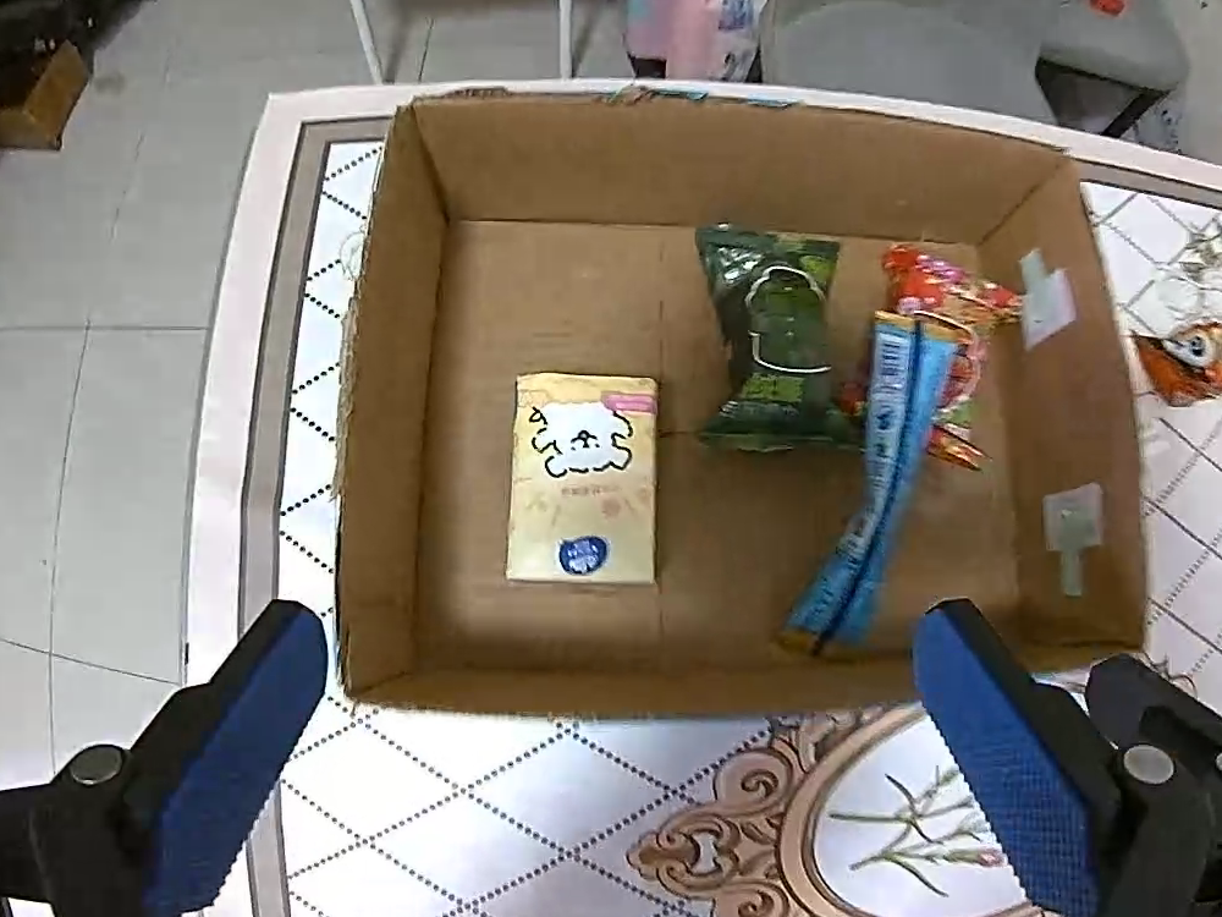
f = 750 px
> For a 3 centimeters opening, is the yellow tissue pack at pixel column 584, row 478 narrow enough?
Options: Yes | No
No
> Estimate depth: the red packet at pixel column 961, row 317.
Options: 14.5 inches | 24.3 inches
14.5 inches
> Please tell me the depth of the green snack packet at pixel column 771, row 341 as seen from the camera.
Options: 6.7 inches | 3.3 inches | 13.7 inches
13.7 inches
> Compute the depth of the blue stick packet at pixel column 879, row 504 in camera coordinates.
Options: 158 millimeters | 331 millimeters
331 millimeters
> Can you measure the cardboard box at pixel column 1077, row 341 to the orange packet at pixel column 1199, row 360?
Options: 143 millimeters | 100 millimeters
143 millimeters
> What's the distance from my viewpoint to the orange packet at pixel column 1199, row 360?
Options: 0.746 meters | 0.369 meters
0.369 meters
